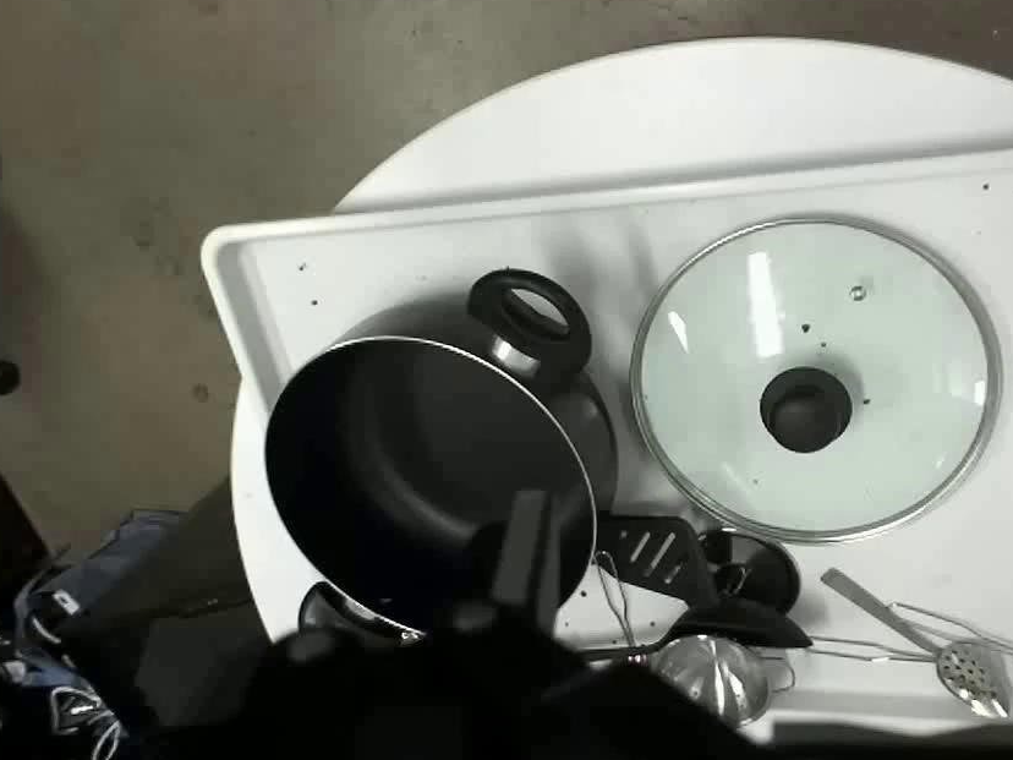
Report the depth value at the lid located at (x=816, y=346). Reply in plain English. Along the camera's viewing axis, the lid located at (x=816, y=346) is 61.7 cm out.
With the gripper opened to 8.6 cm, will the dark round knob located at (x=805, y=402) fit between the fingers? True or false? true
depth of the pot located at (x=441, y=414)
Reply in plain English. In camera coordinates, the pot located at (x=441, y=414) has a depth of 71.9 cm.
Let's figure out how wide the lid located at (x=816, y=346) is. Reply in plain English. The lid located at (x=816, y=346) is approximately 25.0 cm in width.
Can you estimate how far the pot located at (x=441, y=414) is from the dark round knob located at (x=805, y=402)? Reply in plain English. The vector from the dark round knob located at (x=805, y=402) to the pot located at (x=441, y=414) has a length of 29.9 cm.
